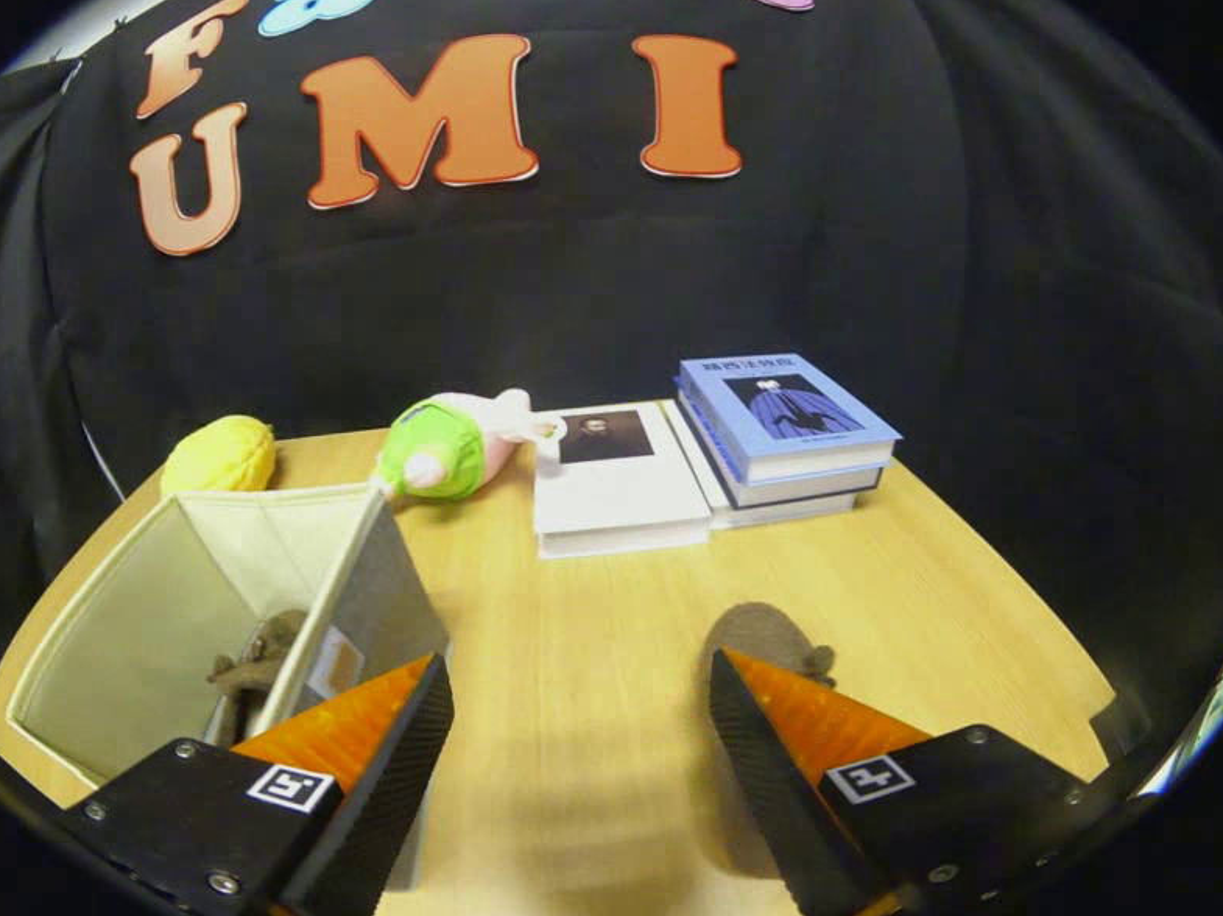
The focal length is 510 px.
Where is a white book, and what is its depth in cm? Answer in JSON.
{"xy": [617, 499], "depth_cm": 47.1}
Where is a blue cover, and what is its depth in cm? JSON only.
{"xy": [776, 410], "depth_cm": 46.9}
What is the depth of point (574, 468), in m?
0.531
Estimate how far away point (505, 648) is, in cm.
36.2
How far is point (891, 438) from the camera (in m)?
0.403
